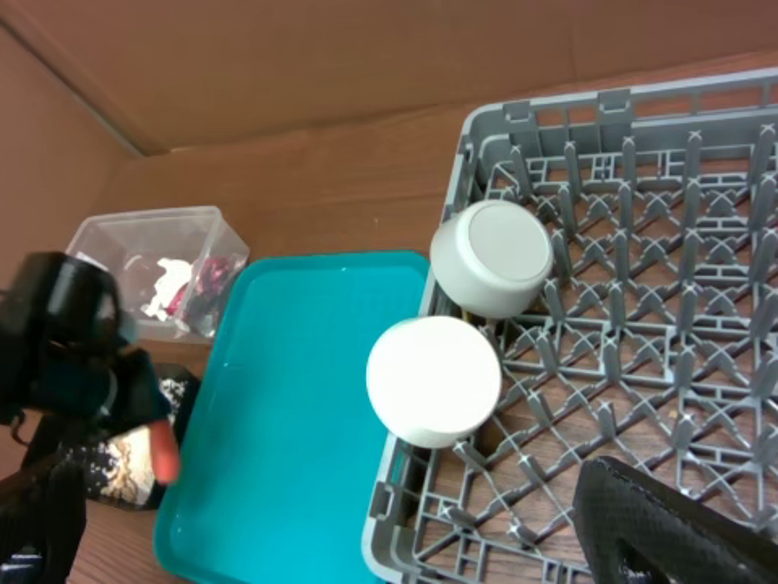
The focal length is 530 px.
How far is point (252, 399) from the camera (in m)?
0.660
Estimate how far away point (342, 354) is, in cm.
63.1
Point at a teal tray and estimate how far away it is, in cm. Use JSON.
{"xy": [266, 502], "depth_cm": 58.5}
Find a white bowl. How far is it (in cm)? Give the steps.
Position in the image: (490, 244)
Edges: (451, 299), (534, 217)
Size in pixels = sqrt((534 - 451)**2 + (299 - 217)**2) = 117 px
True size ~ 11.0 cm
Distance from the camera = focal length * true size / size in pixels = 530 * 11.0 / 117 = 49.8 cm
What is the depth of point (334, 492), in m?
0.554
